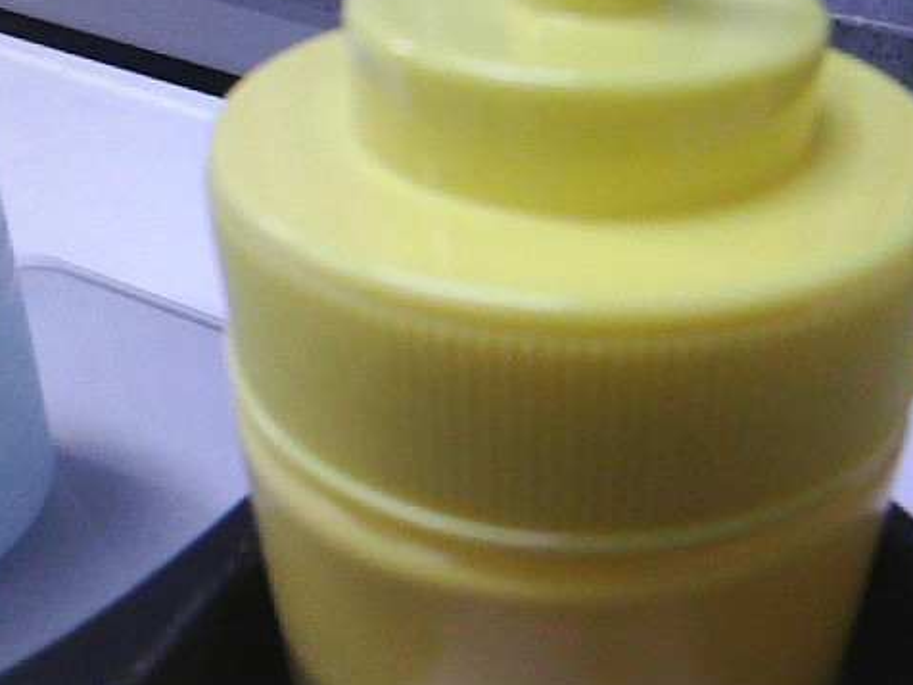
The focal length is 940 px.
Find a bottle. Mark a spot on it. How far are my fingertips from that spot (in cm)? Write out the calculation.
Where the fingertips would meet: at (584, 544), depth ≈ 11.7 cm
Bottle: at (585, 244), depth ≈ 6.2 cm
Ahead = object depth - fingertip depth = 6.2 - 11.7 = -5.5 cm
Right of the fingertips ≈ -0.1 cm
Down from the fingertips ≈ -3.5 cm
Distance = √(ahead² + right² + down²) = √((-5.5)² + (-0.1)² + (-3.5)²) = 6.5 cm
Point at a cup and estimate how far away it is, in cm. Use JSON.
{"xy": [0, 436], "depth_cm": 17.8}
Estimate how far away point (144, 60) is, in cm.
49.3
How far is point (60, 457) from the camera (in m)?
0.218
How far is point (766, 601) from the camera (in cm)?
7.4
